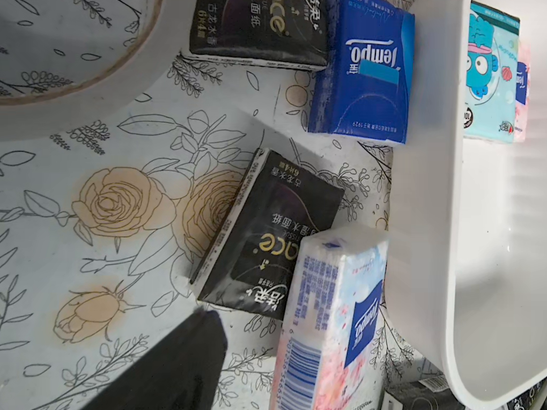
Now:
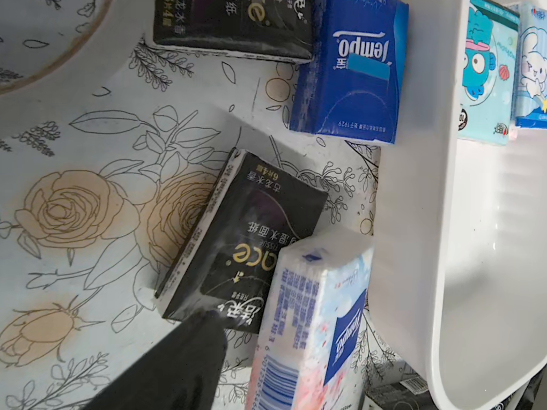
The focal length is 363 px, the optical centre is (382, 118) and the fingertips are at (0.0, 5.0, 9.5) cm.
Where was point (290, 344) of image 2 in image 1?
[312, 326]
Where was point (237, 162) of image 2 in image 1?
[262, 159]
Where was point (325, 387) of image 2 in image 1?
[345, 369]
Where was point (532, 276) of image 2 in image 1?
[546, 277]
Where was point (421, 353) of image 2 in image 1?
[437, 342]
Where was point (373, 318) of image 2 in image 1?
[390, 315]
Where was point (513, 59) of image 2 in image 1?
[515, 61]
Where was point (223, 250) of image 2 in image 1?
[251, 239]
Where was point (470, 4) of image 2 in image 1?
[470, 11]
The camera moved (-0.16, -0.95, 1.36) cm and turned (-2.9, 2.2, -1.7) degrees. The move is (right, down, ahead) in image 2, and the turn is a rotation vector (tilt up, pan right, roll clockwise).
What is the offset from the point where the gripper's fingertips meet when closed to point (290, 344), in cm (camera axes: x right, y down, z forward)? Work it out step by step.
Match in image 1: (312, 326)
Lens distortion: small
Corrected for the turn = (312, 326) rotated by (2.9, -2.2, 1.7) degrees = (294, 302)
Shift in y = 302 − 344 = -42 px
Pixels from centre = 302 − 118 = 184 px
Depth = (focal length × move down − pixels from centre × move ahead) / shift = (363 × (-0.95) − 184 × 1.36) / (-42) = (-344.85 − 250.24) / (-42) = -595.09 / (-42) = 14.2 cm
Right of the camera ≈ -3.6 cm
Down from the camera ≈ 8.3 cm
Offset = (right, down, depth) − fingertips = (-3.6, 8.3, 14.2) − (0.0, 5.0, 9.5) = (-3.6, 3.3, 4.7) cm
Between the fingers? no
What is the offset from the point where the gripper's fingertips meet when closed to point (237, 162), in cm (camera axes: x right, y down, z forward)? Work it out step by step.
Match in image 1: (262, 159)
Lens distortion: small
Corrected for the turn = (262, 159) rotated by (2.9, -2.2, 1.7) degrees = (246, 137)
Shift in y = 137 − 162 = -25 px
Pixels from centre = 137 − 118 = 19 px
Depth = (focal length × move down − pixels from centre × move ahead) / shift = (363 × (-0.95) − 19 × 1.36) / (-25) = (-344.85 − 25.84) / (-25) = -370.69 / (-25) = 14.8 cm
Right of the camera = (x − centre x) × depth / focal length = (237 − 382) × 14.8 / 363 = -5.9 cm
Down from the camera = (y − centre y) × depth / focal length = (162 − 118) × 14.8 / 363 = 1.8 cm
Offset = (right, down, depth) − fingertips = (-5.9, 1.8, 14.8) − (0.0, 5.0, 9.5) = (-5.9, -3.2, 5.3) cm
Between the fingers? no
